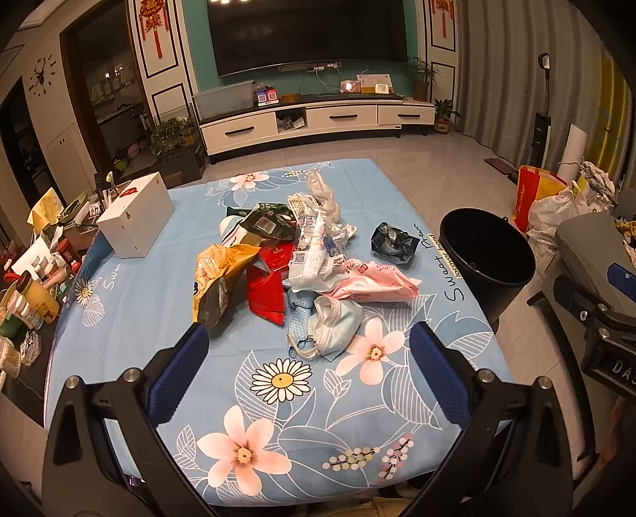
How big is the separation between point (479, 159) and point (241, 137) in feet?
6.65

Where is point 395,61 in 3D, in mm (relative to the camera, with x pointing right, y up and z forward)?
(791, 1756, 1584)

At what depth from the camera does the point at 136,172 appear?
7.369ft

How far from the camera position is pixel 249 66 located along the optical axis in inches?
59.52

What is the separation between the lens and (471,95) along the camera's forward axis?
5.603 ft

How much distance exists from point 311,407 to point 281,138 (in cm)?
192.8

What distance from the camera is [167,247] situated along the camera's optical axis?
47.1cm

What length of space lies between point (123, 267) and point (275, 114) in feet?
5.45

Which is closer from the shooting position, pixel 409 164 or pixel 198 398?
pixel 198 398

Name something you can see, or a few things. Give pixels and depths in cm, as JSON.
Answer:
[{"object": "dark green crumpled bag", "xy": [392, 241], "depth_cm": 36.3}, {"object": "TV cabinet", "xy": [314, 121], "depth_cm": 174.8}, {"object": "pink wrapper", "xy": [376, 280], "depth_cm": 30.5}, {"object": "red wrapper", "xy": [268, 292], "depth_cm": 31.5}, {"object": "black bucket", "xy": [487, 255], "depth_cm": 47.7}, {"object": "yellow bag", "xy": [217, 278], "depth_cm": 28.4}]

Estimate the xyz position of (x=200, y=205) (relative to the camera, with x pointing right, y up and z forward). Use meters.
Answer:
(-0.273, 0.128, 0.571)

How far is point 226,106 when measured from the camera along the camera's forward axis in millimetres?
1607

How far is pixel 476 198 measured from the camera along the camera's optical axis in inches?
47.67

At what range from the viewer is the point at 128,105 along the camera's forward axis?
2.37 meters

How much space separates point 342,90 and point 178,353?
7.607ft

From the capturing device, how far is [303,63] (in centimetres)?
157.1

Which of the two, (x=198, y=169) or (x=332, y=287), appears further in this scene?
(x=198, y=169)

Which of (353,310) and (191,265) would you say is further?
(191,265)
